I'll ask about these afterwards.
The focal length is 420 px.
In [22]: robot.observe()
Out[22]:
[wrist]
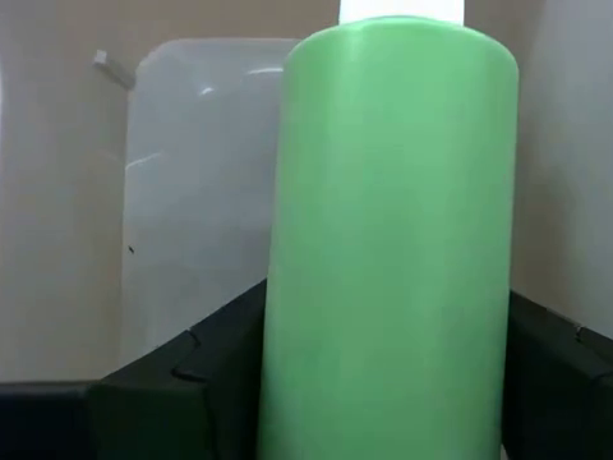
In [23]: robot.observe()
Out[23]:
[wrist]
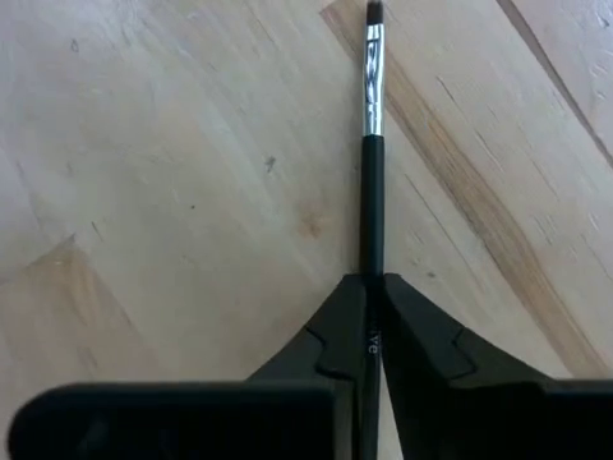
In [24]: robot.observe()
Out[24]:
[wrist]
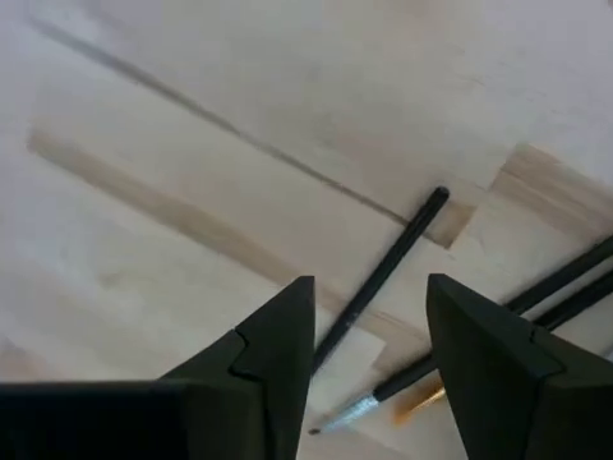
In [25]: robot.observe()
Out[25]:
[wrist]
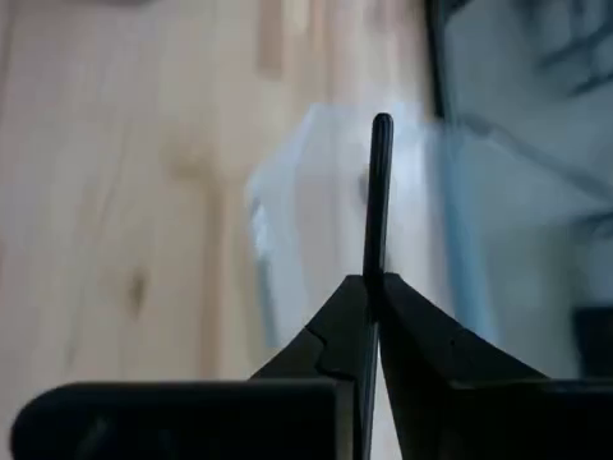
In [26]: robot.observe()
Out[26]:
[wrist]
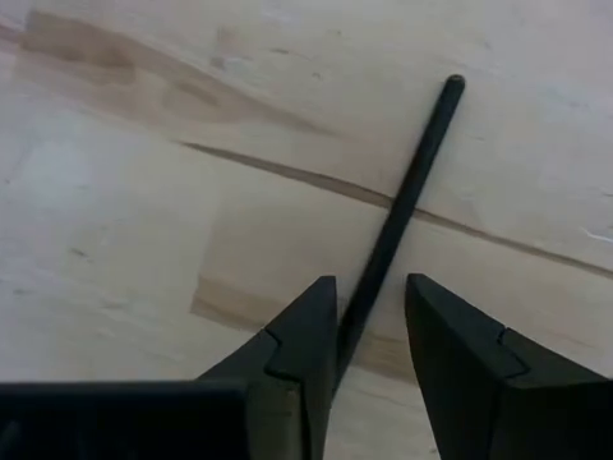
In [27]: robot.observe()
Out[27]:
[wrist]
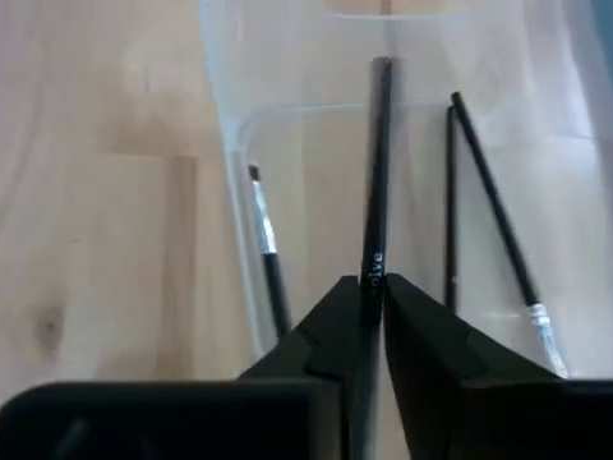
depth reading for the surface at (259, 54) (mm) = 198
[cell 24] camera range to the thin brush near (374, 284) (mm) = 152
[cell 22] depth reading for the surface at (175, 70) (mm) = 163
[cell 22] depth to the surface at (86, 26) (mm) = 140
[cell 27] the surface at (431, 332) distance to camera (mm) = 73
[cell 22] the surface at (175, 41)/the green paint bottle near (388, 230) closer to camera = green paint bottle near (388, 230)
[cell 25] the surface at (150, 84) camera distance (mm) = 265
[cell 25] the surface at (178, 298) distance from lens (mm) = 247
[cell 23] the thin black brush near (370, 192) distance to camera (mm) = 105
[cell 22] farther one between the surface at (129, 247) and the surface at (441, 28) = surface at (129, 247)
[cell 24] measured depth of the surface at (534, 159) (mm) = 130
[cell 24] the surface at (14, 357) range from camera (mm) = 215
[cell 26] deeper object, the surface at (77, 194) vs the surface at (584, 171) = surface at (77, 194)
